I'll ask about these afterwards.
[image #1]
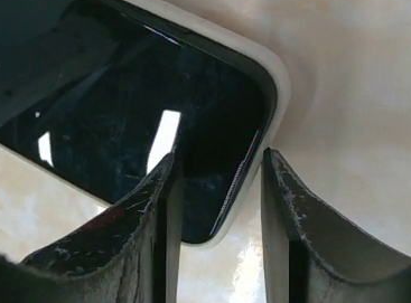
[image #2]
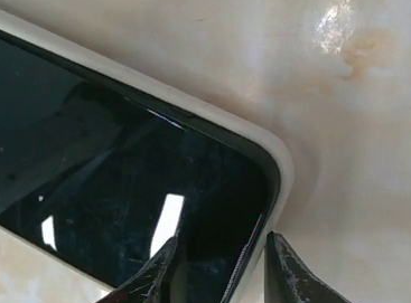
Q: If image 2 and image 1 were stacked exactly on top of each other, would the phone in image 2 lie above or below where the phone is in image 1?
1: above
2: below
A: 2
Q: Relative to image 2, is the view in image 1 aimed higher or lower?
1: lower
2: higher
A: 1
